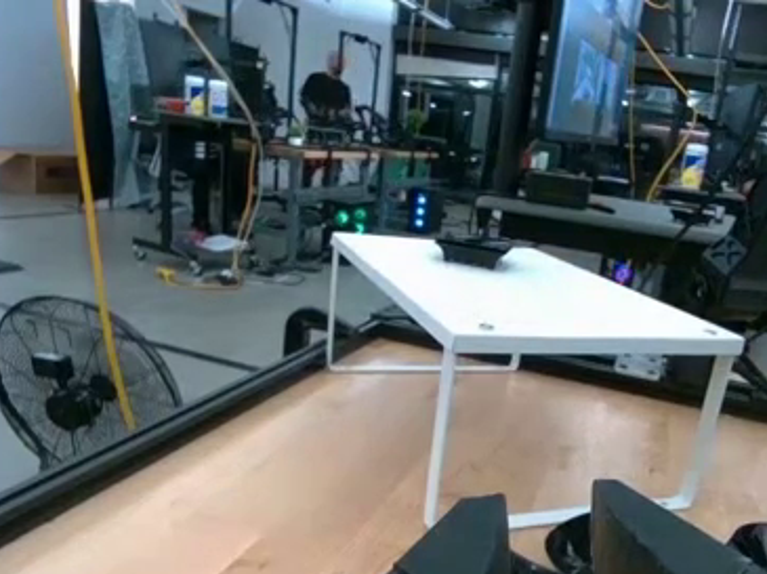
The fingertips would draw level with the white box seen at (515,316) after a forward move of 33cm.
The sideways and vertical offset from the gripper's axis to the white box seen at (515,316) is 1cm right and 5cm down.
